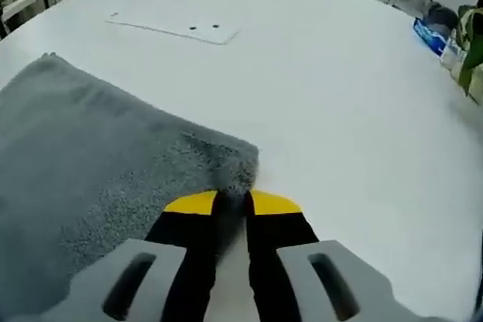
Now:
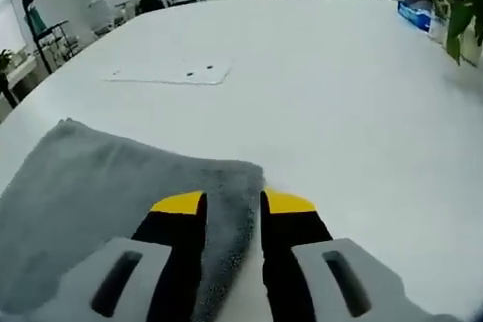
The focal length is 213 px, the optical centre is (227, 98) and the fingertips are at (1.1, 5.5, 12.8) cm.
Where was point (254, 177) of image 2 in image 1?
[248, 160]
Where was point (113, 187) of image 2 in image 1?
[87, 133]
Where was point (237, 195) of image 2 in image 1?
[227, 180]
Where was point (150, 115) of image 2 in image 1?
[142, 63]
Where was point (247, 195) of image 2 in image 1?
[237, 183]
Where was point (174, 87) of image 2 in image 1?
[174, 39]
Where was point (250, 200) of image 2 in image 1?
[241, 189]
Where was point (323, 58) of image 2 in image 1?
[337, 49]
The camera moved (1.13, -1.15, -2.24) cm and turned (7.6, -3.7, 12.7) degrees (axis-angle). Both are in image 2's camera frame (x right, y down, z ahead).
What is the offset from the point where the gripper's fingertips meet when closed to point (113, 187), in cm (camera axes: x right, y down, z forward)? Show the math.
Match in image 1: (87, 133)
Lens distortion: too large to triangulate
Depth by eye ≈ 18.0 cm
Right of the camera ≈ -11.6 cm
Down from the camera ≈ 9.1 cm
From the fingertips = (right, down, depth) - fingertips = (-11.6, 9.1, 18.0) - (1.1, 5.5, 12.8) = (-12.7, 3.6, 5.2) cm
Between the fingers? no
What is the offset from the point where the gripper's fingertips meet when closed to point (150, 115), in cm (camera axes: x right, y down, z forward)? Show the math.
Match in image 1: (142, 63)
Lens distortion: small
Without the rotation = (142, 63) rotated by (-7.6, 3.7, -12.7) degrees = (156, 109)
Shift in x = 156 - 150 = 6 px, too small to triangulate
Depth by eye ≈ 26.6 cm
Right of the camera ≈ -10.1 cm
Down from the camera ≈ 2.2 cm
From the fingertips = (right, down, depth) - fingertips = (-10.1, 2.2, 26.6) - (1.1, 5.5, 12.8) = (-11.2, -3.3, 13.8) cm
Between the fingers? no
